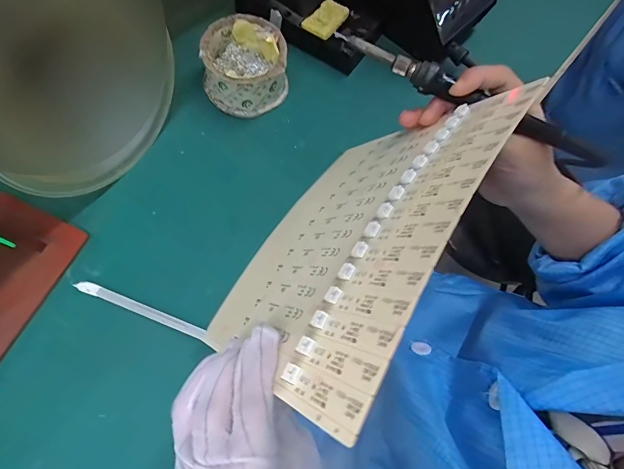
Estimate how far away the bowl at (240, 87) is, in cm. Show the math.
Edge pixels: (243, 14), (243, 118)
Physical span ≈ 11.1 cm
Apparent span = 118 − 14 = 104 px
Focal length ≈ 370 px
Distance = focal length × physical span ÷ apparent span = 370 × 11.1 ÷ 104 = 39.5 cm
